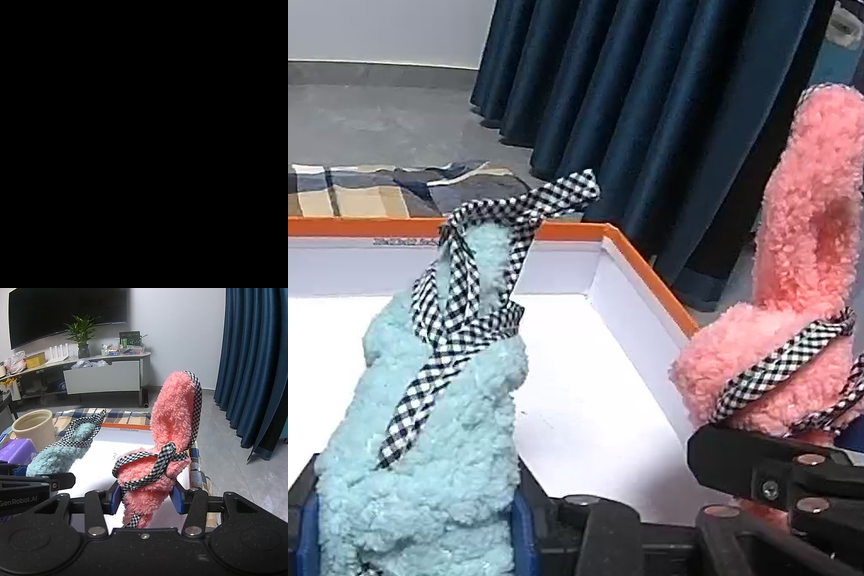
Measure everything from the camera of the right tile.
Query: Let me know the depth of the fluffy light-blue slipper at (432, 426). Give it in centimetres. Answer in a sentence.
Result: Along the camera's viewing axis, the fluffy light-blue slipper at (432, 426) is 10.9cm out.
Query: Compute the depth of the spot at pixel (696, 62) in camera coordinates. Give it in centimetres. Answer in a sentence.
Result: The depth of the spot at pixel (696, 62) is 100.8cm.
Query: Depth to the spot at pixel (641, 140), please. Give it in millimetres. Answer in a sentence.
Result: The spot at pixel (641, 140) has a depth from the camera of 1171mm.
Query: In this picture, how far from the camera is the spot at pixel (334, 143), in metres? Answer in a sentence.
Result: The spot at pixel (334, 143) has a depth from the camera of 1.323m.
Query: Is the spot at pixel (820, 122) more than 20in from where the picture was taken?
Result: Nope.
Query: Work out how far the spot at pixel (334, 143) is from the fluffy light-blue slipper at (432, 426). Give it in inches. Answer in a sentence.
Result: Measured point to point, the spot at pixel (334, 143) and the fluffy light-blue slipper at (432, 426) are 53.6in apart.
